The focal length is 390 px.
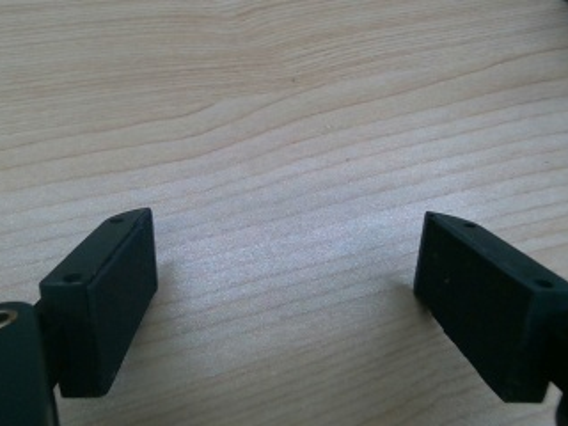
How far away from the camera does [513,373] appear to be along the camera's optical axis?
69mm

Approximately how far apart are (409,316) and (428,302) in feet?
0.034

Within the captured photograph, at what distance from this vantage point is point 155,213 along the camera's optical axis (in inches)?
4.68

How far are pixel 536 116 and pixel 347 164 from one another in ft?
0.254

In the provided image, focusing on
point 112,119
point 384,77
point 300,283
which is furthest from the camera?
point 384,77

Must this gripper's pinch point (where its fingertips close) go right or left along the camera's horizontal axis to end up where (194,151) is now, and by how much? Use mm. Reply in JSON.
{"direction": "left", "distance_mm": 31}

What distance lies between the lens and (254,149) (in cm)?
13.3

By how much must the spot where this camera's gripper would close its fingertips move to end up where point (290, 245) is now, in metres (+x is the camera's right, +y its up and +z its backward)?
(0.002, -0.002, -0.005)

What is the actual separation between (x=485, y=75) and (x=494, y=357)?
12.7 centimetres

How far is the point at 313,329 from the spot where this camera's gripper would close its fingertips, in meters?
0.027

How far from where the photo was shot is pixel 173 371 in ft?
0.322

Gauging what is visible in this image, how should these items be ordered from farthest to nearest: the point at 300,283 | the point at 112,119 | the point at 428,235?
the point at 112,119 → the point at 300,283 → the point at 428,235

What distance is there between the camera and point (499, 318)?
0.070 meters

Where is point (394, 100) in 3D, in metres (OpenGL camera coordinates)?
(0.042, 0.043, -0.150)

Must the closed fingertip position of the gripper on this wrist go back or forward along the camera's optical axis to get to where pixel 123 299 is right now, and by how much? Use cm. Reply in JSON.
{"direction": "back", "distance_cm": 4.2}

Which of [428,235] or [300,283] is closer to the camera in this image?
[428,235]

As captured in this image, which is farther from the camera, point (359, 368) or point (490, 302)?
point (359, 368)

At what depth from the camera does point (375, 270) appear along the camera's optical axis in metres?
0.117

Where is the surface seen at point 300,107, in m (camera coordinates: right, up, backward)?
(0.006, 0.039, -0.144)

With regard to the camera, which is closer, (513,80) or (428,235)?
(428,235)

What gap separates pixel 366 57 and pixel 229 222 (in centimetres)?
9.2

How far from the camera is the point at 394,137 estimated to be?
0.465 ft

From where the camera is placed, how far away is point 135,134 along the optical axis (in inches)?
5.19

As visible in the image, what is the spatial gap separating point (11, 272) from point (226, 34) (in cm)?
12.0

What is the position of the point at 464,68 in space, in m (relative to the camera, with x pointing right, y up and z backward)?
(0.072, 0.058, -0.161)

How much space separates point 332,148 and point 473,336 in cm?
7.8

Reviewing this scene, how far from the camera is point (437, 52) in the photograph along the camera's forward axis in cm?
16.5
